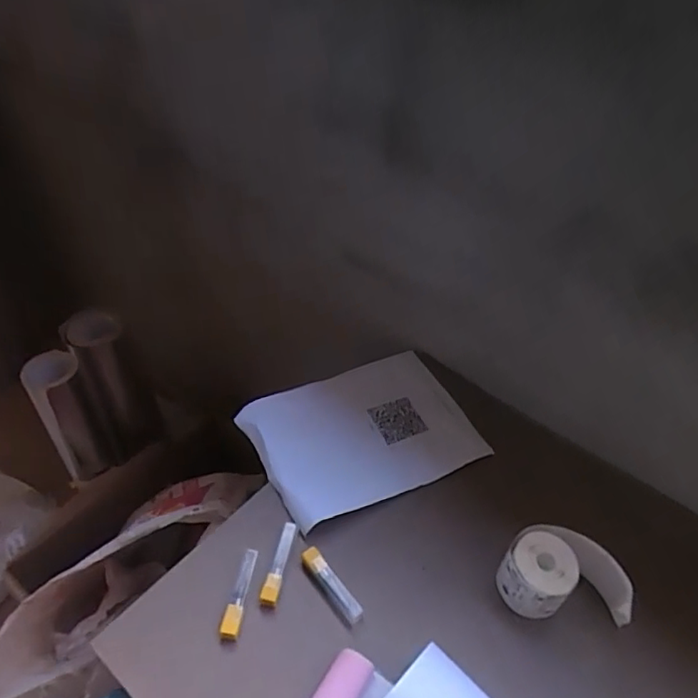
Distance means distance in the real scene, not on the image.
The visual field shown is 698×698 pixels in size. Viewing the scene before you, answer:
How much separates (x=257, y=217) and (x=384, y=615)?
0.780 metres

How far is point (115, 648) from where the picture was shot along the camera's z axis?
1.736ft

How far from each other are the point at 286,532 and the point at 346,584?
0.085m

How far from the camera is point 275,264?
4.315 feet

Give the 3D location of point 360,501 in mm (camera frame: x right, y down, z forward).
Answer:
(13, 178, 650)

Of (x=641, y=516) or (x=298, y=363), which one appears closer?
(x=641, y=516)

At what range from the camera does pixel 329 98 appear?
0.743m

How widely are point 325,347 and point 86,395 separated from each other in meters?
0.745

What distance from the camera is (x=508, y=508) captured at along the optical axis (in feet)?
2.178

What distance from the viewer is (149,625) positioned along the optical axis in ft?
1.794

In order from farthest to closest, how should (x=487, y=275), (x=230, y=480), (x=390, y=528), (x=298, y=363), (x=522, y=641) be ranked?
1. (x=298, y=363)
2. (x=230, y=480)
3. (x=487, y=275)
4. (x=390, y=528)
5. (x=522, y=641)

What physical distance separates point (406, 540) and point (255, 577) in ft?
0.570

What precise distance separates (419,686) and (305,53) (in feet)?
1.958

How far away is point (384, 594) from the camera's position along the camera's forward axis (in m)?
0.593

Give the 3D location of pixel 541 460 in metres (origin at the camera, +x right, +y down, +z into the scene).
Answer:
(0.242, 0.141, 0.700)

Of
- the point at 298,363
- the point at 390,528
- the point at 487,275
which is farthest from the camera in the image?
the point at 298,363

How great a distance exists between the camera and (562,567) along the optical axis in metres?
0.551

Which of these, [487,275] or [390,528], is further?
[487,275]

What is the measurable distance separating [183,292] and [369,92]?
2.420ft

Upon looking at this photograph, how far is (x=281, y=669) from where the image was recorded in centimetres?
53.7

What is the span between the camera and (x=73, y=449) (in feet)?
3.697

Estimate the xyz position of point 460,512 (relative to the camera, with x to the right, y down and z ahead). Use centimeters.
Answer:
(13.4, 19.6, 66.6)

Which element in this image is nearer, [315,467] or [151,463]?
[315,467]
